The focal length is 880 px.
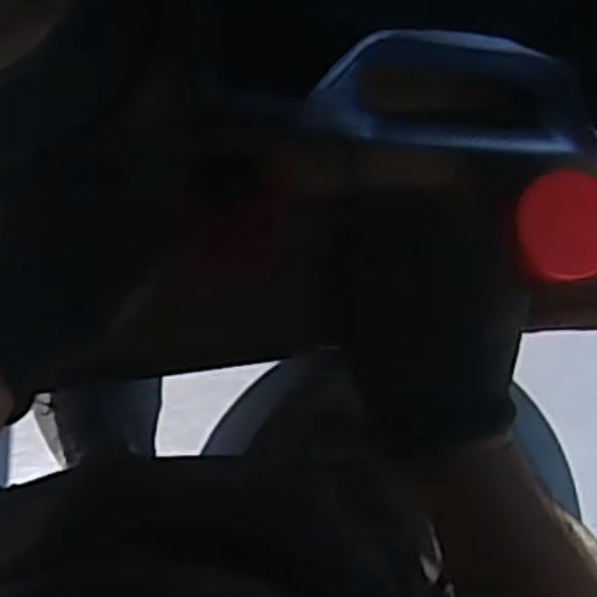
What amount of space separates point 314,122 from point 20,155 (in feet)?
0.488

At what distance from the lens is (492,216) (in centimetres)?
51.1

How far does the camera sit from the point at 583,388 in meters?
1.460

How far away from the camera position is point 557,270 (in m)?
0.507

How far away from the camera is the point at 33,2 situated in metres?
0.438

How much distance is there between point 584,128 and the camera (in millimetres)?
465

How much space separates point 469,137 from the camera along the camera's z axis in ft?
1.628

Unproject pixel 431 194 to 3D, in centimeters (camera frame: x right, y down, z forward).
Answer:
(7.8, -6.2, 51.5)

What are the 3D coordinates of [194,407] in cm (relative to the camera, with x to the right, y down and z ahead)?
(-15.9, 16.1, 135.6)

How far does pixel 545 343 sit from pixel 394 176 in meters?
1.001

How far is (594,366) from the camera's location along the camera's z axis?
4.794 ft

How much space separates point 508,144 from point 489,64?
5.1 centimetres

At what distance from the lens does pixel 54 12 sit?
17.47 inches

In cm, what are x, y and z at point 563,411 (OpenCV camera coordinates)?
(42.3, 17.6, 145.9)

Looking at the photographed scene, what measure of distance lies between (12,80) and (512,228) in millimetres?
287

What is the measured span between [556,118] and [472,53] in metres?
0.058

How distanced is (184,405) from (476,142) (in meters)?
0.930

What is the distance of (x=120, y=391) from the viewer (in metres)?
1.210
